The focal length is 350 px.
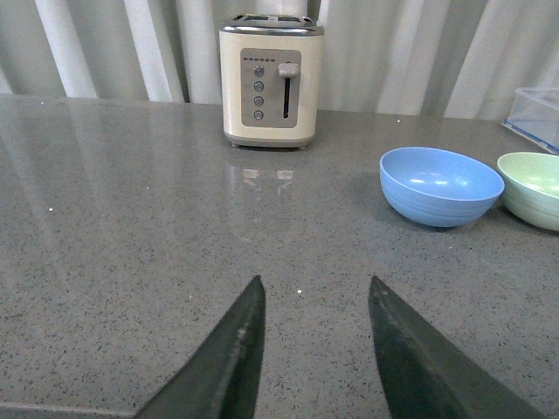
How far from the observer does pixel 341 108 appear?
2.573 feet

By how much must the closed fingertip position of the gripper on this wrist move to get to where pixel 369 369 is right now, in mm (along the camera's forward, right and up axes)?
(145, 56, -89)

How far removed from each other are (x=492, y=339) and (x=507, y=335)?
0.014 metres

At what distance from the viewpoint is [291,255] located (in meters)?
0.350

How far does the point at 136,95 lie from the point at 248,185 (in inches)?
19.36

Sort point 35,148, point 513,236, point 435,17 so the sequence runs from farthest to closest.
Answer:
point 435,17, point 35,148, point 513,236

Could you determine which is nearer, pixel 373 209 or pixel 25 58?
pixel 373 209

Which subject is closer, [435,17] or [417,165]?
[417,165]

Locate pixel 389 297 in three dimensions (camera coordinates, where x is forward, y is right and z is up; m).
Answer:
(0.088, 0.028, -0.021)

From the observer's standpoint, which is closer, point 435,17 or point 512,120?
point 435,17

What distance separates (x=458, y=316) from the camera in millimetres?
291

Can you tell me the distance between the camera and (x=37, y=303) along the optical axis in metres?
0.285

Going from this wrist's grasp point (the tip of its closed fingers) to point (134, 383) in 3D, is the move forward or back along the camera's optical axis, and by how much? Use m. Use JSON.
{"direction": "forward", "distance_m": 0.128}

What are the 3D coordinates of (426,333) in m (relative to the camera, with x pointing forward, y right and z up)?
(0.075, 0.032, -0.026)

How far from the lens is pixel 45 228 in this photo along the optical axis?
1.220 feet

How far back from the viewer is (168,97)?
30.54 inches

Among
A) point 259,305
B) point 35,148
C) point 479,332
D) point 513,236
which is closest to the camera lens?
point 259,305

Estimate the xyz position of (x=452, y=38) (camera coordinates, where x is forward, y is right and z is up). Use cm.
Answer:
(71.6, 35.9, 36.5)

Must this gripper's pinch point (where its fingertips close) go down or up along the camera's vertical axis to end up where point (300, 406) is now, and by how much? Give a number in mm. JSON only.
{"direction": "down", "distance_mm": 102}

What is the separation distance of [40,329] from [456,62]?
0.840m

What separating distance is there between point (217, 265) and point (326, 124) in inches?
18.30

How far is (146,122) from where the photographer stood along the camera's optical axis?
67.2 centimetres

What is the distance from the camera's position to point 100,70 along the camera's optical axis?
76.7 centimetres

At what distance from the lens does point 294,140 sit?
557 millimetres

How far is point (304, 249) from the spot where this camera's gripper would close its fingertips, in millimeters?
259

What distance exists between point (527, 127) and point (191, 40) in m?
0.698

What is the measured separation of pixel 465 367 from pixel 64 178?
1.721 ft
